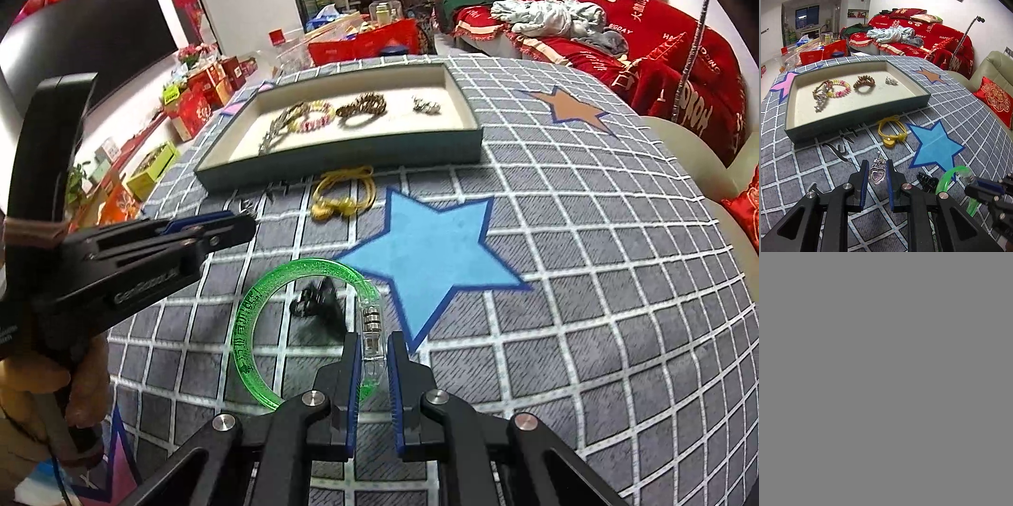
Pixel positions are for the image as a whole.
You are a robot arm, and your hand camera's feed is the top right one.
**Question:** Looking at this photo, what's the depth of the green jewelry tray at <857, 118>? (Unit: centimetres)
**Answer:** 18.8

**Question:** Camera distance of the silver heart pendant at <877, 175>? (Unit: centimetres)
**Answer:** 14.0

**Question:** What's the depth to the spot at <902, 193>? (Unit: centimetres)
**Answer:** 7.3

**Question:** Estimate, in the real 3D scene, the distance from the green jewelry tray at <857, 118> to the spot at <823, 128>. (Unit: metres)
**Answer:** 0.057

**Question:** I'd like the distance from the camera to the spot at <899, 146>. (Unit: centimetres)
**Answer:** 18.7

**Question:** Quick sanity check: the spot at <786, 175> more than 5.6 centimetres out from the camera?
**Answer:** Yes.

